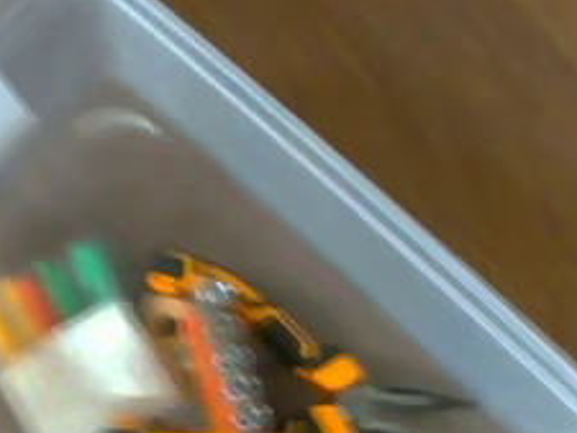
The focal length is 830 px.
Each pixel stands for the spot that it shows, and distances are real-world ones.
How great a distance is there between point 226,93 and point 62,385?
0.142 metres

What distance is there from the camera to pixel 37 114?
1.293ft

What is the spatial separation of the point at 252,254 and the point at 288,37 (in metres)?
0.112

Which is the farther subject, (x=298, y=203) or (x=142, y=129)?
(x=142, y=129)

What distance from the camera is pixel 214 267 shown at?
0.376 m

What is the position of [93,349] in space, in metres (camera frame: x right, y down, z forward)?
(-0.083, 0.057, 0.346)

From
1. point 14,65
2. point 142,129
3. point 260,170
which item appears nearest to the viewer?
point 14,65

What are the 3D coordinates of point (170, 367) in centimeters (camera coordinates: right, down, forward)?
(-5.2, 6.6, 35.6)

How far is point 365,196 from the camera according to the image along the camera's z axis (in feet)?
0.991

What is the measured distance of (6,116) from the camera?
371 millimetres

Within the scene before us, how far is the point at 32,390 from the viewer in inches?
13.63

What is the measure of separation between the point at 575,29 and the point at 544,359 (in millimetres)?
197

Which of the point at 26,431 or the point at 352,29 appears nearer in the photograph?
the point at 26,431

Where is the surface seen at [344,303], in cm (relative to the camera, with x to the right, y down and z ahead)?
(2.5, 4.1, 39.2)

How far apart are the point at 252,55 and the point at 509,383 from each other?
198 mm

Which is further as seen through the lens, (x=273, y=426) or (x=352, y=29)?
(x=352, y=29)

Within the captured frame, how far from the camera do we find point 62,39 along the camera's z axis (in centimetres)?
36.4

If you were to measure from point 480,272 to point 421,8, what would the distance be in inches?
5.32

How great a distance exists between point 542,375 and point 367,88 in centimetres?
17.1

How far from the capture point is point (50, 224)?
396 millimetres

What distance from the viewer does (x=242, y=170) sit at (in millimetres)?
392

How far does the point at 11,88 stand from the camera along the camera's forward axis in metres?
0.356

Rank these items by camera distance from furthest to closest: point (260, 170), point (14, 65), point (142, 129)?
point (142, 129) > point (260, 170) > point (14, 65)
